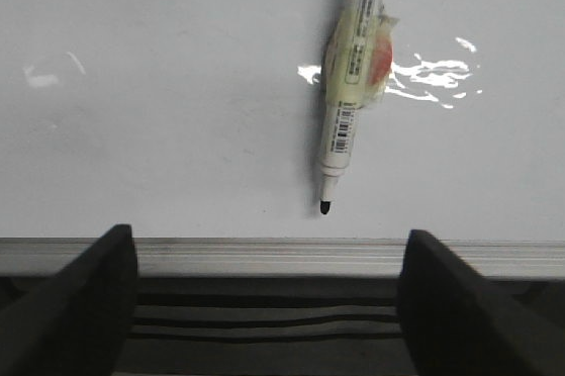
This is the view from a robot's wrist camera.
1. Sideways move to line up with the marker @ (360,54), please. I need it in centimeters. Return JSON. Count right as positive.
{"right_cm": 4.0}
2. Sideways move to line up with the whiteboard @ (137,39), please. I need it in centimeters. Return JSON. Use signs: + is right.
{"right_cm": -6.1}
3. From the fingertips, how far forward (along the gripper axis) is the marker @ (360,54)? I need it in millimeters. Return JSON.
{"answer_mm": 113}
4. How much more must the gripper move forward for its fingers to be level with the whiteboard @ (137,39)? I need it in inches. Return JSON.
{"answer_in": 5.3}
